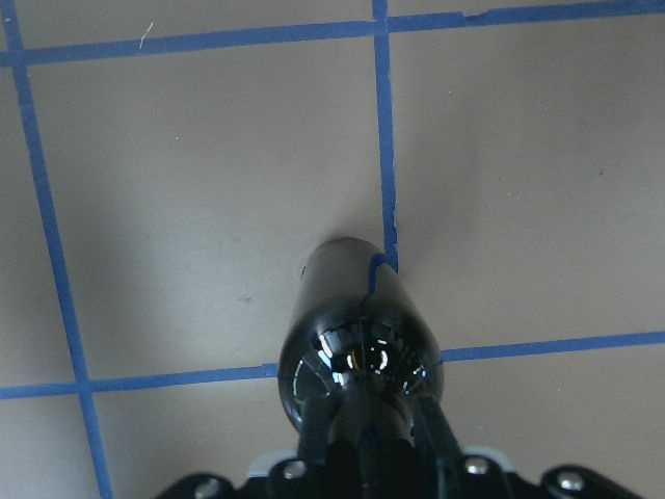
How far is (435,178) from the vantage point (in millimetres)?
341

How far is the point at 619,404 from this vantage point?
15.22 inches

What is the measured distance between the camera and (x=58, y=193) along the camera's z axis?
0.33 meters

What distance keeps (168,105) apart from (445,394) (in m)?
0.30

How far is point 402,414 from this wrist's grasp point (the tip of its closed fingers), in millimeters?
11

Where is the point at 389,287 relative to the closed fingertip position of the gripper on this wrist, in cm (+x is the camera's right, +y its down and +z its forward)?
(1.4, -4.0, 7.2)

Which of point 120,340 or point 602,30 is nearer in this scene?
point 602,30

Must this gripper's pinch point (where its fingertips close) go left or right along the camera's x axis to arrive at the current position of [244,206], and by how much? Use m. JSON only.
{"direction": "left", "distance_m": 0.077}

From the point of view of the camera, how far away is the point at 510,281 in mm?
360

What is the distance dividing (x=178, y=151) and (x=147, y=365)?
16.4cm

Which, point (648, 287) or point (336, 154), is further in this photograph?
point (648, 287)

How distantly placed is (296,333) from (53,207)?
0.771 ft

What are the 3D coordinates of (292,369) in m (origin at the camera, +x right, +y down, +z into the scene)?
(-0.019, 0.050, 0.195)

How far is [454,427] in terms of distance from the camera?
386mm

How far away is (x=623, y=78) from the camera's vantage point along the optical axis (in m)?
0.33

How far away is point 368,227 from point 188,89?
15.4 centimetres

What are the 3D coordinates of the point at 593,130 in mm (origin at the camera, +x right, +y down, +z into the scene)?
(180, -81, 337)

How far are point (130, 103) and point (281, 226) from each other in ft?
0.43

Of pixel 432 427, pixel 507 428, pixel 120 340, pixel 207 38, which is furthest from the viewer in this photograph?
pixel 507 428

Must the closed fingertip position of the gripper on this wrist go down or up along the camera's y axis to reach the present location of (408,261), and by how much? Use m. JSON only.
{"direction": "up", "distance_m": 0.049}

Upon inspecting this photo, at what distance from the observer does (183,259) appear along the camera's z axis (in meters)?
0.35

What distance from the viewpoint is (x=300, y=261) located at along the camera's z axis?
35.1cm

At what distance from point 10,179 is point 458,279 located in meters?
0.33

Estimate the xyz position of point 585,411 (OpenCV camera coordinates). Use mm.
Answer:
(200, 133, 387)

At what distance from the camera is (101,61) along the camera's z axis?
31.6cm

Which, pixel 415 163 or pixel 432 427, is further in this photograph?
pixel 415 163

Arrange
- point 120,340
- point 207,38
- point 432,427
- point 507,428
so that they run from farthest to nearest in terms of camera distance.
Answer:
point 507,428
point 120,340
point 207,38
point 432,427
